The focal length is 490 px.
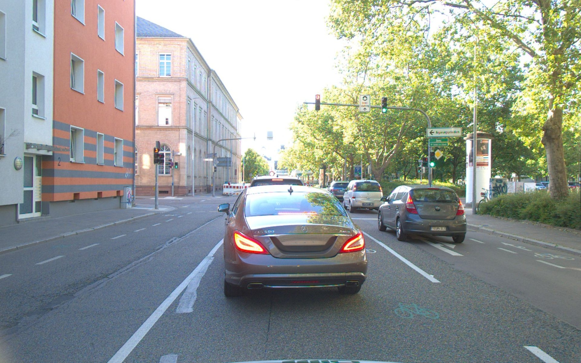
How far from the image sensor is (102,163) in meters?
22.7

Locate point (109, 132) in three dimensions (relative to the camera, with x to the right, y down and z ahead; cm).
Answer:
(-888, -212, 2343)

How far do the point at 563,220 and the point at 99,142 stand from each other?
19.3 meters

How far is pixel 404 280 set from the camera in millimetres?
7686

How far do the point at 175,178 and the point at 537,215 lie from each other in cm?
3306

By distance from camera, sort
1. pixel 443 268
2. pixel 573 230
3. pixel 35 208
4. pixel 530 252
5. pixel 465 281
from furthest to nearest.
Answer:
pixel 35 208 → pixel 573 230 → pixel 530 252 → pixel 443 268 → pixel 465 281

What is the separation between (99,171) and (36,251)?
1159cm

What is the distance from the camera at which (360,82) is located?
185ft

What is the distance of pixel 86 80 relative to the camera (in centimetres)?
2058

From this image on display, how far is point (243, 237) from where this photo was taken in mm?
5842

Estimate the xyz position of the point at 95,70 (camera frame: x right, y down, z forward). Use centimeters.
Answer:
(-883, -455, 2162)

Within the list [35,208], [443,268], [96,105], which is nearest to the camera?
[443,268]

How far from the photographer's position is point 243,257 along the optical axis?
5.67 m

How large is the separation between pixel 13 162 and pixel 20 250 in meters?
4.92

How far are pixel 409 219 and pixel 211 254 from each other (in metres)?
5.22

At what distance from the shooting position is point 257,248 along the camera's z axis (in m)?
5.68

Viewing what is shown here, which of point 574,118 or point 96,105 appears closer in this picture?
point 574,118

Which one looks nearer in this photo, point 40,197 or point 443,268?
point 443,268

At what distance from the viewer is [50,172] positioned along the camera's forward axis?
58.6 feet

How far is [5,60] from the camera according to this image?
14712 millimetres

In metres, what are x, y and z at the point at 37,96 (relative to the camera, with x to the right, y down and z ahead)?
(-9.06, -2.77, 17.17)

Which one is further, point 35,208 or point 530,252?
point 35,208

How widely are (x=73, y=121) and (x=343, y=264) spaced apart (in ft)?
55.2
